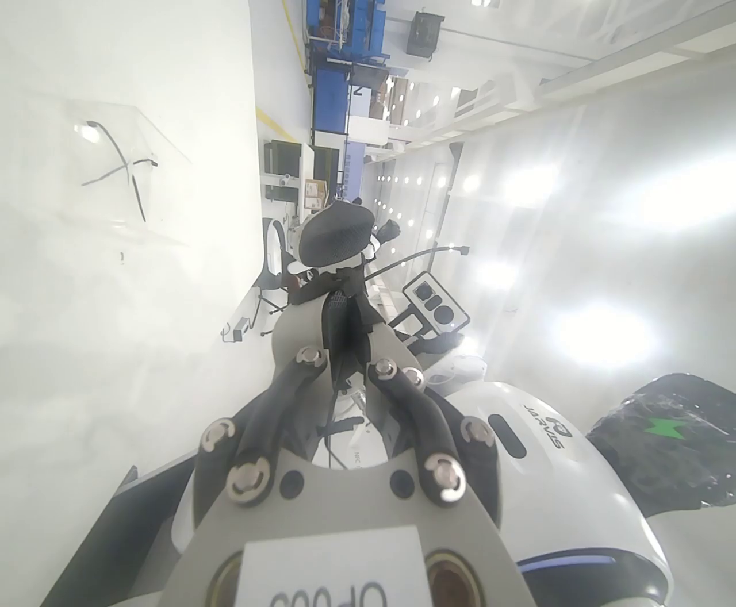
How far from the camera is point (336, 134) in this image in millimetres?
5036

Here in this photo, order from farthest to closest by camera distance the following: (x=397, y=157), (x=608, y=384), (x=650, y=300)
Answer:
(x=397, y=157) > (x=608, y=384) > (x=650, y=300)

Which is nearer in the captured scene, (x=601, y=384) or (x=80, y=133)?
(x=80, y=133)

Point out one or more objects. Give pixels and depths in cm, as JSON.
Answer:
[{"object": "white label", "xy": [330, 565], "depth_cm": 4.8}, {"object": "white arm shell", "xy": [575, 488], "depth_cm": 32.1}]

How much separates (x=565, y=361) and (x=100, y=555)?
5.05 metres

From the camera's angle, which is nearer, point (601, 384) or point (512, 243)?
point (601, 384)

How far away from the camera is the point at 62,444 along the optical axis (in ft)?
0.66

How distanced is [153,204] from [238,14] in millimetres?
449

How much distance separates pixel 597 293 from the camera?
348.3 cm

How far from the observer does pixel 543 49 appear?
393.7 centimetres

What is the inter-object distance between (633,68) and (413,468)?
5.03 m

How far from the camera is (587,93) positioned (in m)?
3.60

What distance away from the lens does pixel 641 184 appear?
9.554 ft

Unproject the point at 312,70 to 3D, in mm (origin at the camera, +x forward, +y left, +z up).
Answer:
(4397, 710, 3956)

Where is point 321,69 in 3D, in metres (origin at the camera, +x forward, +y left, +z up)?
(4.447, 0.569, 4.021)

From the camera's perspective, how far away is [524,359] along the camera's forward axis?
14.887ft

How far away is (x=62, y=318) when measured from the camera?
196mm

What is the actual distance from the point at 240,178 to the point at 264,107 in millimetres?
2866
